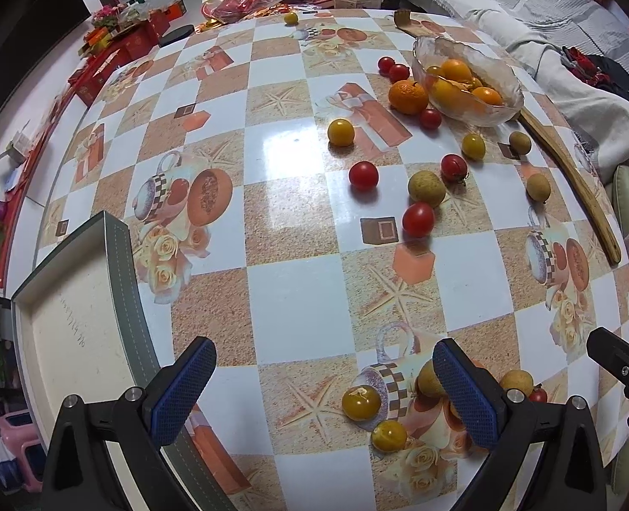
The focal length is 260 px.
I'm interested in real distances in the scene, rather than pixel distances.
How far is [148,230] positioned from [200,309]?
3.49 inches

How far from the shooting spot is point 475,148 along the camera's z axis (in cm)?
17.9

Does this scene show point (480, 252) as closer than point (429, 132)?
Yes

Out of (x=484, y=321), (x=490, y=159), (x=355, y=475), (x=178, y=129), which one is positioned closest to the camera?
(x=355, y=475)

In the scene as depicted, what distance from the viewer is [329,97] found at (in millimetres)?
222

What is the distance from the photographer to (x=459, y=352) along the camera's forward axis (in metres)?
0.086

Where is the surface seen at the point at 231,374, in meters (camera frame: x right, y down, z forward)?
(-0.056, 0.078, 0.155)

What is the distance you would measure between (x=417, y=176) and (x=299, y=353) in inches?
5.60

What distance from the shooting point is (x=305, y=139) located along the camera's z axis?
0.675ft

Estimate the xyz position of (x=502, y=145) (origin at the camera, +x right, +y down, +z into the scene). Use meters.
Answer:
(0.191, -0.115, 0.198)

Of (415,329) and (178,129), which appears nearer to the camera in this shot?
(415,329)

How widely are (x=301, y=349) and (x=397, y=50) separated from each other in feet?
1.182

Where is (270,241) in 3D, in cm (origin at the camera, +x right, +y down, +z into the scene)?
(-3.0, -1.0, 18.0)

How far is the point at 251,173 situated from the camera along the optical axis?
199 millimetres

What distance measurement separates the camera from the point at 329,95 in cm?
22.2

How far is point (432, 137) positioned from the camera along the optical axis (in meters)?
0.201

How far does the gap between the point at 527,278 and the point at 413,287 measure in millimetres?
105

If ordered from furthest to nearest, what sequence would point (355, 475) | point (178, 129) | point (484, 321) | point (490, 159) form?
point (178, 129)
point (490, 159)
point (484, 321)
point (355, 475)

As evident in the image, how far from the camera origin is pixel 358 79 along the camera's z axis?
229 mm

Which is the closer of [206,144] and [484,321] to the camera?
[484,321]

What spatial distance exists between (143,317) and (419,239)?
0.214 meters

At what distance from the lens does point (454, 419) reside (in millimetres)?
135

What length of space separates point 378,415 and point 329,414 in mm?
32
